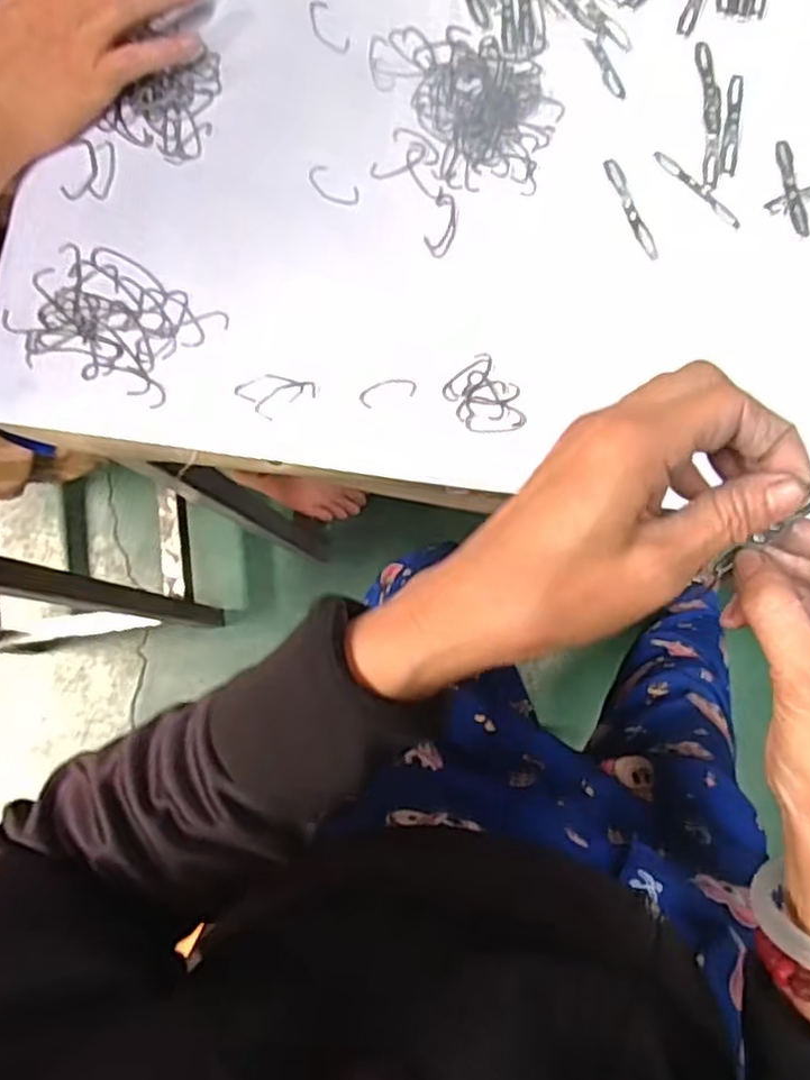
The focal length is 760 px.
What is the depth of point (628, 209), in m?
0.456
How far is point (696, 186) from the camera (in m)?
0.460
